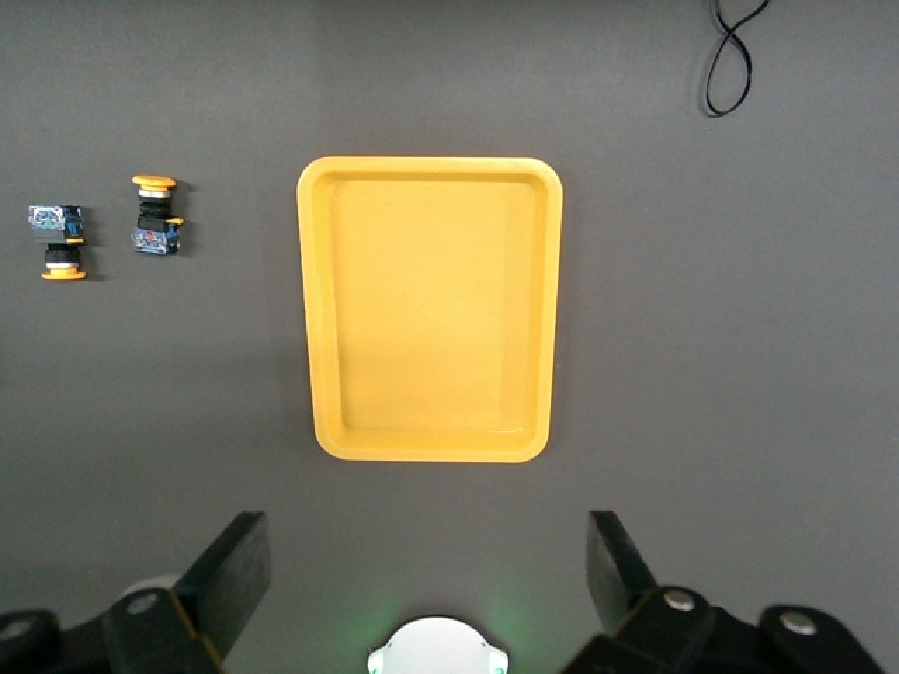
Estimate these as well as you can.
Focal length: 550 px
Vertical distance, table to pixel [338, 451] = 2.8 centimetres
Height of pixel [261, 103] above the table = 0.0 centimetres
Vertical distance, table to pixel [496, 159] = 2.6 centimetres
